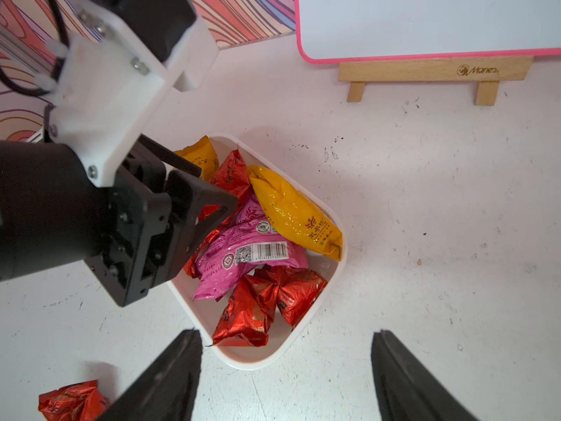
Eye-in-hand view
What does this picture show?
A robot gripper is over a white container of shiny wrapped items in red, yellow and pink, with another red one lying outside it.
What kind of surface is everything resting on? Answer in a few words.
A scuffed white tabletop
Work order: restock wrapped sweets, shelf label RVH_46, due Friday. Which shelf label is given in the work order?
RVH_46
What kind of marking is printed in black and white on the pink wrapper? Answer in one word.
Barcode
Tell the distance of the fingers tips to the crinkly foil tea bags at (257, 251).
About 5.5 in.
